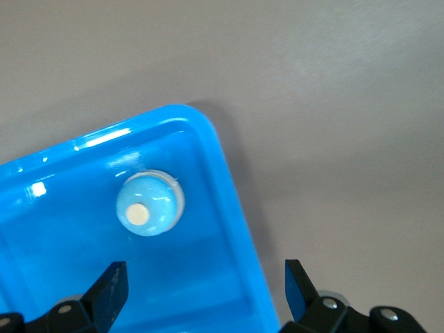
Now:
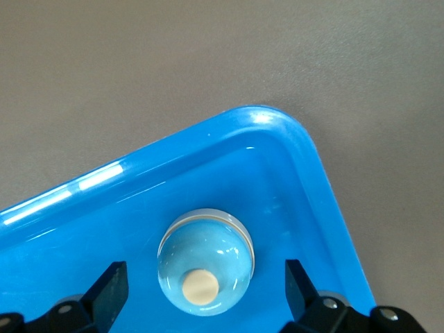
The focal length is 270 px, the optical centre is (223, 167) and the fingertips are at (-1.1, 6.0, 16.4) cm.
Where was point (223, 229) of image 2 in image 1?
[160, 184]
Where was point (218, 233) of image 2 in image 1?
[157, 186]
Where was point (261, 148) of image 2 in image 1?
[187, 132]
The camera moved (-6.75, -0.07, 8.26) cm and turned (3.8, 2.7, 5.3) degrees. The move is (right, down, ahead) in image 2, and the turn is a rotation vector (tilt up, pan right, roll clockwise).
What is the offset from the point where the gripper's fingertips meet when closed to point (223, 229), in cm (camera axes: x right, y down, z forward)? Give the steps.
In image 1: (160, 184)
Lens distortion: small
With the camera's turn undone = (160, 184) rotated by (-3.8, -2.7, -5.3) degrees = (149, 209)
Shift in x = 149 - 223 = -74 px
Pixels from centre = 149 - 223 = -74 px
Depth = (focal length · move right - pixels from centre · move ahead) / shift = (270 · (-6.75) - (-74) · 8.26) / (-74) = (-1822.5 - (-611.24)) / (-74) = -1211.26 / (-74) = 16.4 cm
Right of the camera = (x - centre x) · depth / focal length = (223 - 223) · 16.4 / 270 = 0.0 cm
Down from the camera = (y - centre y) · depth / focal length = (229 - 167) · 16.4 / 270 = 3.8 cm
From the fingertips = (right, down, depth) - fingertips = (0.0, 3.8, 16.4) - (-1.1, 6.0, 16.4) = (1.1, -2.2, 0.0) cm
Between the fingers? no
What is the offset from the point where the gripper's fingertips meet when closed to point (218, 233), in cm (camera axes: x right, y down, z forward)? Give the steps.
In image 1: (157, 186)
Lens distortion: small
With the camera's turn undone = (157, 186) rotated by (-3.8, -2.7, -5.3) degrees = (146, 211)
Shift in x = 146 - 218 = -72 px
Pixels from centre = 146 - 223 = -77 px
Depth = (focal length · move right - pixels from centre · move ahead) / shift = (270 · (-6.75) - (-77) · 8.26) / (-72) = (-1822.5 - (-636.02)) / (-72) = -1186.48 / (-72) = 16.5 cm
Right of the camera = (x - centre x) · depth / focal length = (218 - 223) · 16.5 / 270 = -0.3 cm
Down from the camera = (y - centre y) · depth / focal length = (233 - 167) · 16.5 / 270 = 4.0 cm
From the fingertips = (right, down, depth) - fingertips = (-0.3, 4.0, 16.5) - (-1.1, 6.0, 16.4) = (0.8, -2.0, 0.1) cm
Between the fingers? no
